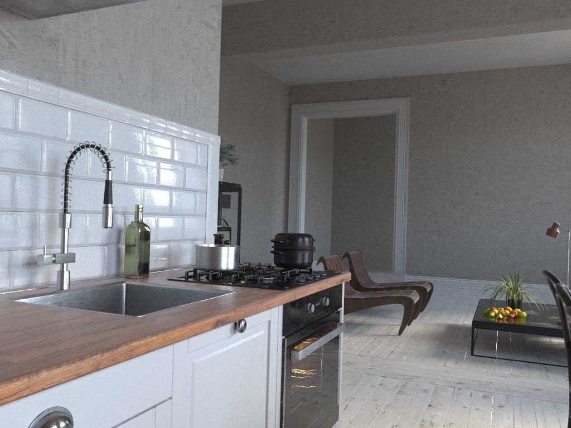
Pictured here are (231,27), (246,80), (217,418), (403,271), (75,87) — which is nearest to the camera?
(217,418)

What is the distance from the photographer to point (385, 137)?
999cm

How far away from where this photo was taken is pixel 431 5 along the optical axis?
14.4 ft

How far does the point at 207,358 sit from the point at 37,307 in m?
0.45

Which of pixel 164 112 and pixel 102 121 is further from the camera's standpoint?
pixel 164 112

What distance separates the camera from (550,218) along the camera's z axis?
673 centimetres

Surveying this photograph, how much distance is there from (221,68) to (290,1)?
1.69m

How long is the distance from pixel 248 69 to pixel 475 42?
3031 mm

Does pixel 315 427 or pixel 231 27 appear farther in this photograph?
pixel 231 27

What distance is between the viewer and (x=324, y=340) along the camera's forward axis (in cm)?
193

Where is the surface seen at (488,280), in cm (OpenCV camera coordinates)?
(258, 95, 701)

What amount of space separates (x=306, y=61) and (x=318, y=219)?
357 cm

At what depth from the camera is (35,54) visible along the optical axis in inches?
63.4

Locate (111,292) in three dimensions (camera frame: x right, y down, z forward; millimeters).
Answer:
(-676, 273, 1708)

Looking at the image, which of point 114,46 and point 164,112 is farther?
point 164,112

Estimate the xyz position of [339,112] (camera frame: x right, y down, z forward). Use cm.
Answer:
(52, -162, 787)

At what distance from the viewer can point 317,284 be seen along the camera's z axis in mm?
1893

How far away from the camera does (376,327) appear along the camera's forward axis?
505 centimetres

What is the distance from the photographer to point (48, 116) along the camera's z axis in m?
1.61

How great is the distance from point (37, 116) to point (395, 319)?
15.2 ft

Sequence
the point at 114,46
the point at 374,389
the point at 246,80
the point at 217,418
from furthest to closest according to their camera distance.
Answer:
the point at 246,80
the point at 374,389
the point at 114,46
the point at 217,418

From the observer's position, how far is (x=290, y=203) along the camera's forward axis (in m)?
8.15

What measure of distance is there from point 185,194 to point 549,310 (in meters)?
3.87
